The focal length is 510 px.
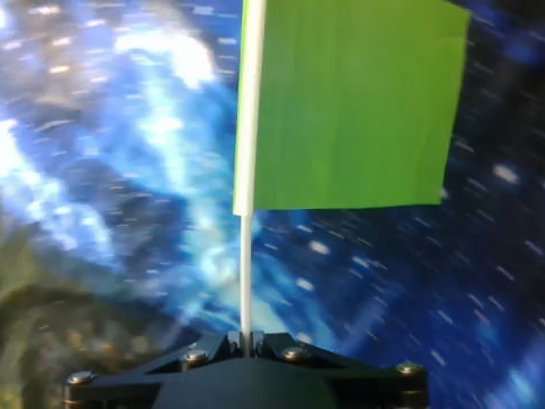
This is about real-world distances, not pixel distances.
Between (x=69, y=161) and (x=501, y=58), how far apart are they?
399mm

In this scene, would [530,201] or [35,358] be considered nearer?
[530,201]

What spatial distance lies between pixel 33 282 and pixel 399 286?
0.38m

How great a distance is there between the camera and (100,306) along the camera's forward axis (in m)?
0.53

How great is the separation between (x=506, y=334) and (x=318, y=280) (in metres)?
0.16

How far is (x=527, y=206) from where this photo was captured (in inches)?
16.60

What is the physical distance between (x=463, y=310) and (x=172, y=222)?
0.903ft

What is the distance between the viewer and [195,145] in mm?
474

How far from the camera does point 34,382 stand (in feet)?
1.86

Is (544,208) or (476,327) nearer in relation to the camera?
(544,208)

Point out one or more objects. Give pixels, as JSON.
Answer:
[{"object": "green cloth", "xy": [353, 102]}, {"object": "stick", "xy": [246, 252]}]

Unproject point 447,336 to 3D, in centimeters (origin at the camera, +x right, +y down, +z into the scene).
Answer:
(15.2, 11.5, 45.5)

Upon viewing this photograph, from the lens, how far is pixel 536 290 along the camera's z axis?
0.43 meters

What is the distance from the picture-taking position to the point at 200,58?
456mm

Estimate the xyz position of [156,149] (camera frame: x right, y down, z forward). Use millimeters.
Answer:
(-111, -52, 483)

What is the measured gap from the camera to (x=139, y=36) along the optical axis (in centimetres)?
46.4

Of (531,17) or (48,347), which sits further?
(48,347)

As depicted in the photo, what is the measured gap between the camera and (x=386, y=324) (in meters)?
0.47
